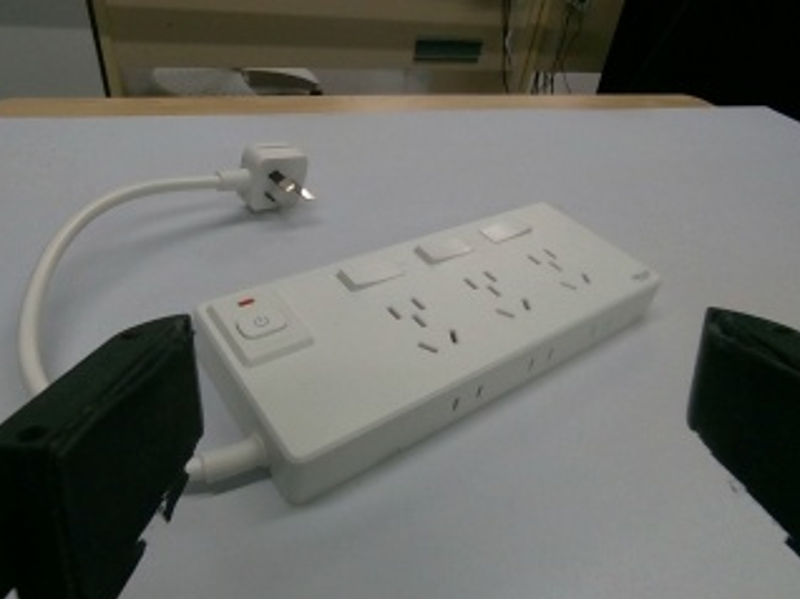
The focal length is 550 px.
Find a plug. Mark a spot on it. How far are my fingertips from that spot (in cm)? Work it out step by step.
Where the fingertips would meet: at (434, 338), depth ≈ 11.4 cm
Plug: at (275, 162), depth ≈ 30.5 cm
Ahead = object depth - fingertip depth = 30.5 - 11.4 = 19.1 cm
Right of the fingertips ≈ -7.2 cm
Down from the fingertips ≈ -8.6 cm
Distance = √(ahead² + right² + down²) = √(19.1² + (-7.2)² + (-8.6)²) = 22.1 cm
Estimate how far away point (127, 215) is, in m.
0.307
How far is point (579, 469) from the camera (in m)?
0.211
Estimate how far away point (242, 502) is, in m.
0.184
